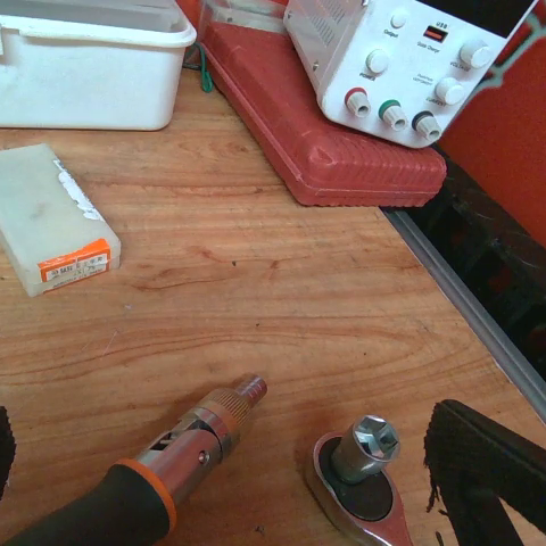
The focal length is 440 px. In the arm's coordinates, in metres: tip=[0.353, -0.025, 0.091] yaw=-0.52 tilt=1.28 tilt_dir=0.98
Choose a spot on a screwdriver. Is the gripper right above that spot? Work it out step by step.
Screwdriver: pixel (185, 456)
Where the gripper would land: (186, 502)
Gap right in the picture: about 0.000 m
Gap up in the picture: about 0.015 m
Picture right, in the arm's axes = (cos(yaw), sin(yaw)) = (cos(-0.52), sin(-0.52)) = (0.868, -0.497)
Picture up, in the arm's axes = (-sin(yaw), cos(yaw)) = (0.497, 0.868)
Move = gap right * picture right + gap up * picture up = 0.000 * (0.868, -0.497) + 0.015 * (0.497, 0.868) = (0.007, 0.013) m
Goal = tip + move = (0.353, -0.025) + (0.007, 0.013) = (0.360, -0.012) m
Length of the move = sqrt(0.007^2 + 0.013^2) = 0.015 m
Lined up (within 0.02 m)? 0.015 < 0.02, so yes
